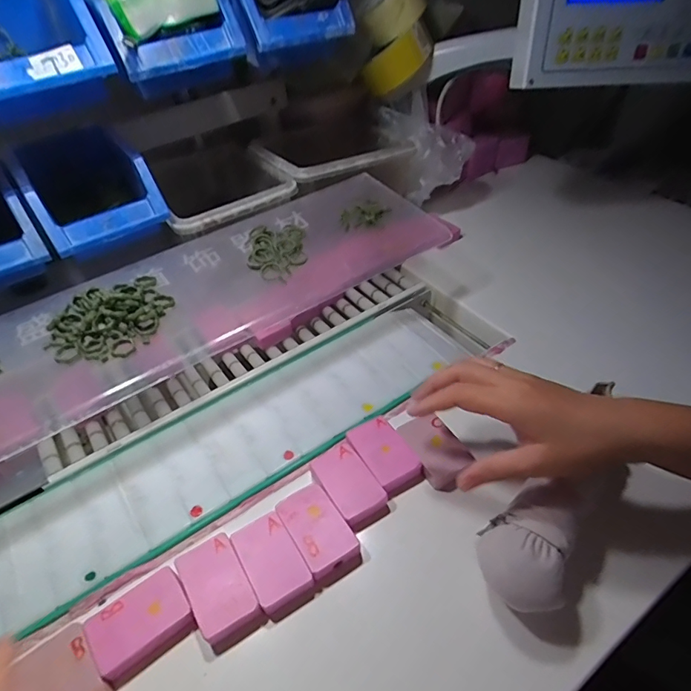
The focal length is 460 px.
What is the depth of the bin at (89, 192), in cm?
52.5
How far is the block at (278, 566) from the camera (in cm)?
36.6
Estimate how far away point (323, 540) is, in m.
0.376
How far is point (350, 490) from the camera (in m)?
0.404
